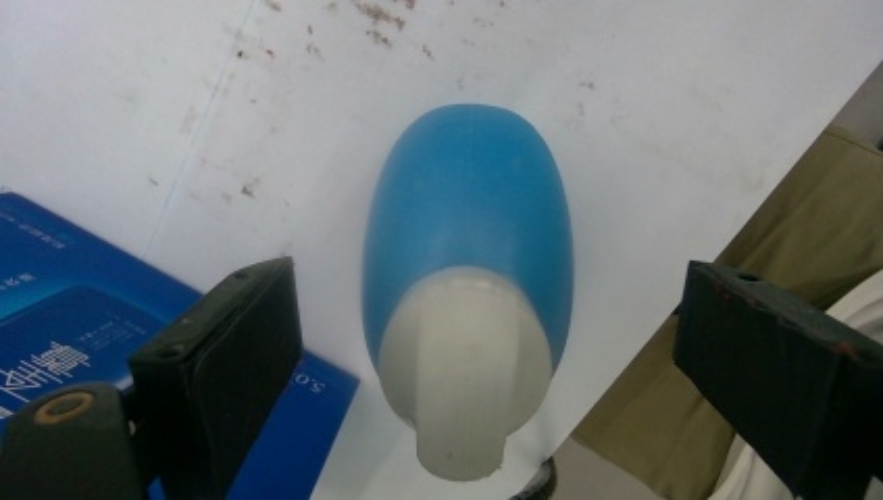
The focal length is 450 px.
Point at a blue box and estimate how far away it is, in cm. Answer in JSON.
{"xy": [86, 301], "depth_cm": 22.8}
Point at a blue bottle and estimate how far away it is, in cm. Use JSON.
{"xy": [467, 280], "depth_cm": 8.4}
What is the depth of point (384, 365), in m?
0.085
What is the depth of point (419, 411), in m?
0.076
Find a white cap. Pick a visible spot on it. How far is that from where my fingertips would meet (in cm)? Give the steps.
Where the fingertips would meet: at (480, 280), depth ≈ 11.4 cm
White cap: at (465, 363), depth ≈ 7.5 cm
Ahead = object depth - fingertip depth = 7.5 - 11.4 = -3.9 cm
Right of the fingertips ≈ -0.6 cm
Down from the fingertips ≈ 1.1 cm
Total distance = sqrt(ahead^2 + right^2 + down^2) = sqrt((-3.9)^2 + (-0.6)^2 + 1.1^2) = 4.1 cm
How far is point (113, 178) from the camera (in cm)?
26.9
